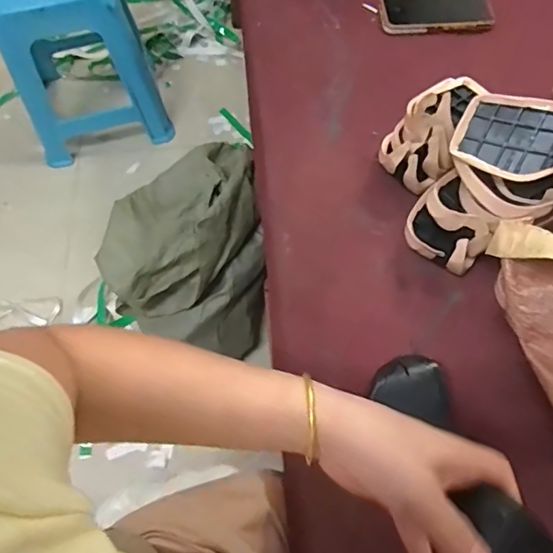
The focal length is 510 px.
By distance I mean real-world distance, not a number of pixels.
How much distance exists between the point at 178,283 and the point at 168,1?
49.94 inches

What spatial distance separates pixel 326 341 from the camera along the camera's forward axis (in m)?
0.53

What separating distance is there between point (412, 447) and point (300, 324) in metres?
0.24

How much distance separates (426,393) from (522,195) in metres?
0.25

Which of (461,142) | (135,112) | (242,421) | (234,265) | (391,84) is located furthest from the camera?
(135,112)

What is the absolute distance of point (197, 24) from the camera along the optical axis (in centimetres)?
172.2

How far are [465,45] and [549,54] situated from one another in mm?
132

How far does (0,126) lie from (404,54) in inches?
54.14

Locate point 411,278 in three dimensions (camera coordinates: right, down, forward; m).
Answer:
(0.152, 0.002, 0.565)

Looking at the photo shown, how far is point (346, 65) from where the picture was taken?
711 mm

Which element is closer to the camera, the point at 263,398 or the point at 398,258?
the point at 263,398

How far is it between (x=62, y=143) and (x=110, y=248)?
2.110 feet

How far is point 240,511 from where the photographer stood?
50.9 cm

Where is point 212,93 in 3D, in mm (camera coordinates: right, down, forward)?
(-210, -608, 1661)

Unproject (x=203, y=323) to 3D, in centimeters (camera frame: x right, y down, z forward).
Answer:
(-14.9, 9.6, 105.0)

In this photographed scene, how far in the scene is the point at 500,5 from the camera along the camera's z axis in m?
0.77

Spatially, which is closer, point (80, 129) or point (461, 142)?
point (461, 142)

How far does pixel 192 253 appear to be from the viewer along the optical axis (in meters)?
1.01

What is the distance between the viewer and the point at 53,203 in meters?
1.50

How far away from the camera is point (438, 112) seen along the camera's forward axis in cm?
53.8

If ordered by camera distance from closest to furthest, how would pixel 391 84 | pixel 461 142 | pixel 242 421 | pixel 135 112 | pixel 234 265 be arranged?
pixel 242 421, pixel 461 142, pixel 391 84, pixel 234 265, pixel 135 112

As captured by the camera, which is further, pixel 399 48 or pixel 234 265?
pixel 234 265

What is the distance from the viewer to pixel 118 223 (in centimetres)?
101.6
